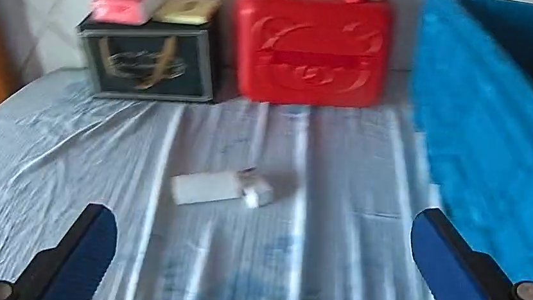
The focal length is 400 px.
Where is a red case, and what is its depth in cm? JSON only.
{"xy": [313, 44], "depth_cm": 69.7}
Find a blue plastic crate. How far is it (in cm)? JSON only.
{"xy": [526, 200], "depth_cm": 30.0}
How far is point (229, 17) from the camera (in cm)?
85.5
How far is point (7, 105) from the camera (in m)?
0.793
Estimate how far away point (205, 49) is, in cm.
73.1
